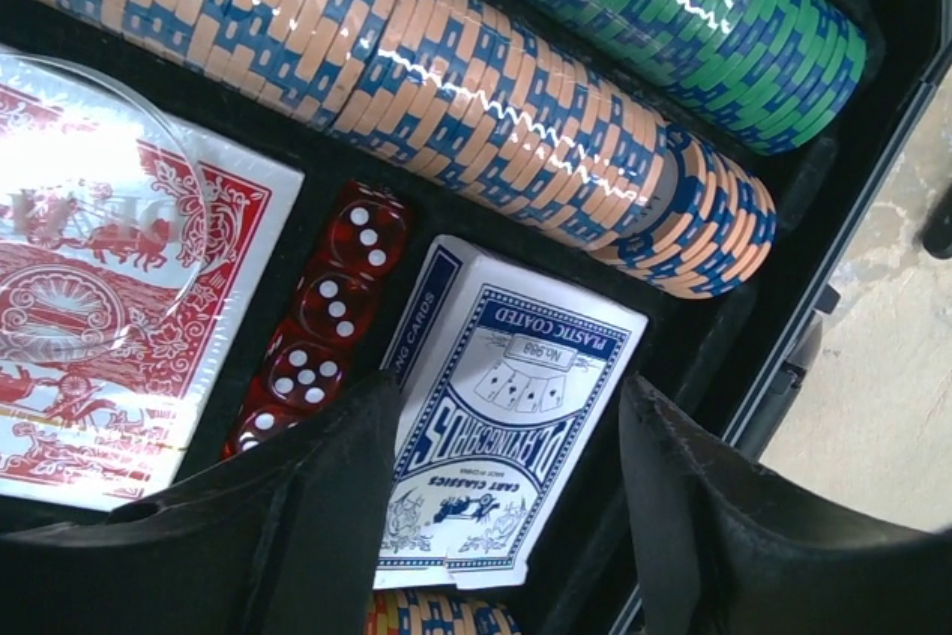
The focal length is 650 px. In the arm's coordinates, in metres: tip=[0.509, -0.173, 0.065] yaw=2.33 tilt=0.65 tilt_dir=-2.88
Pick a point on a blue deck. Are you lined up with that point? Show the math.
Blue deck: pixel (506, 395)
Spot straight below the gripper: (491, 361)
Offset right in the picture ≈ 0.005 m
Offset up in the picture ≈ -0.011 m
Picture right, in the arm's axes = (cos(yaw), sin(yaw)) = (cos(2.33), sin(2.33)) = (-0.688, 0.725)
Picture up, in the arm's axes = (-sin(yaw), cos(yaw)) = (-0.725, -0.688)
Move = offset right * picture right + offset up * picture up = 0.005 * (-0.688, 0.725) + (-0.011) * (-0.725, -0.688) = (0.005, 0.011) m
New position = tip + move = (0.509, -0.173) + (0.005, 0.011) = (0.514, -0.162) m
Distance to move = sqrt(0.005^2 + 0.011^2) = 0.012 m
Lined up (within 0.02 m)? 0.012 < 0.02, so yes
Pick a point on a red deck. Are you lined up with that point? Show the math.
Red deck: pixel (48, 350)
Spot straight below the gripper: (491, 361)
Offset right in the picture ≈ -0.092 m
Offset up in the picture ≈ 0.015 m
Picture right, in the arm's axes = (cos(yaw), sin(yaw)) = (cos(2.33), sin(2.33)) = (-0.688, 0.725)
Picture up, in the arm's axes = (-sin(yaw), cos(yaw)) = (-0.725, -0.688)
Move = offset right * picture right + offset up * picture up = -0.092 * (-0.688, 0.725) + 0.015 * (-0.725, -0.688) = (0.052, -0.077) m
New position = tip + move = (0.509, -0.173) + (0.052, -0.077) = (0.561, -0.250) m
Distance to move = sqrt(0.052^2 + (-0.077)^2) = 0.093 m
Lined up (within 0.02 m)? 0.093 >= 0.02, so no
